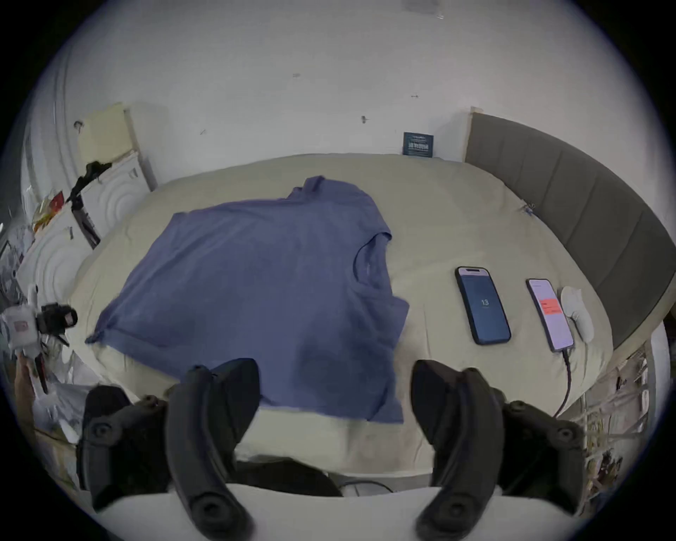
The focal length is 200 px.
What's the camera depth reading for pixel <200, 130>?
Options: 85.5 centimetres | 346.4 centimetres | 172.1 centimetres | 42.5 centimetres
85.5 centimetres
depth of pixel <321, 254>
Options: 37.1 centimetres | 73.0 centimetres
37.1 centimetres
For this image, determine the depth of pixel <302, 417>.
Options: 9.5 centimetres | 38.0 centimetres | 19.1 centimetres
19.1 centimetres
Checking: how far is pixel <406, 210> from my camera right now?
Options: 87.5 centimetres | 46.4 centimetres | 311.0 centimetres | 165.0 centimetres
46.4 centimetres
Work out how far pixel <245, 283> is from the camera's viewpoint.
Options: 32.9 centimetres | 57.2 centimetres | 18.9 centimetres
32.9 centimetres
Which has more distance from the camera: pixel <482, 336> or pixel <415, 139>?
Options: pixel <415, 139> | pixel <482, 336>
pixel <415, 139>
